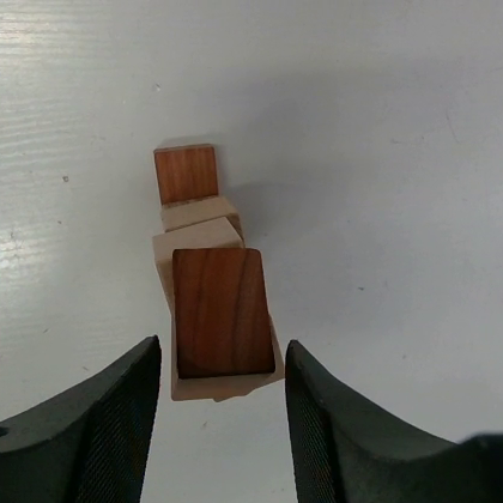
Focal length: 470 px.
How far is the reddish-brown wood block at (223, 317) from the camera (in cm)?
15.2
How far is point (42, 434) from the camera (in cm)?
7.2
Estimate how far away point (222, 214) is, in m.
0.184
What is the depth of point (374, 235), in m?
0.285
